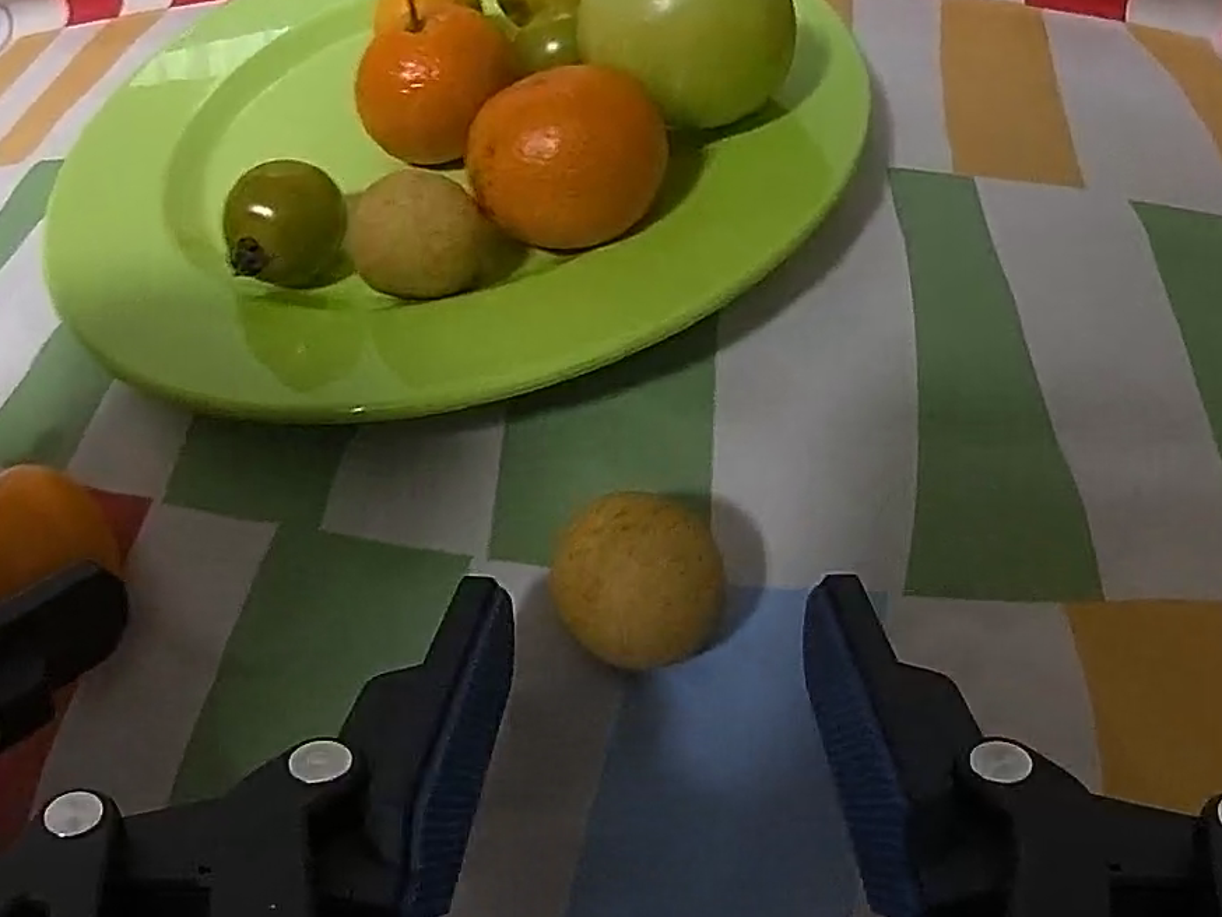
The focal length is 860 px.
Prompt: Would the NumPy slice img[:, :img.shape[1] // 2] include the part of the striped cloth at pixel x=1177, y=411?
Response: no

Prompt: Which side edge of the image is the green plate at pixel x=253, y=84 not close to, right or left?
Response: right

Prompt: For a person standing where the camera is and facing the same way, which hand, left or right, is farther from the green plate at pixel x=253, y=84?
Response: right

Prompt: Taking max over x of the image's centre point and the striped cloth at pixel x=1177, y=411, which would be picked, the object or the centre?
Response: the object

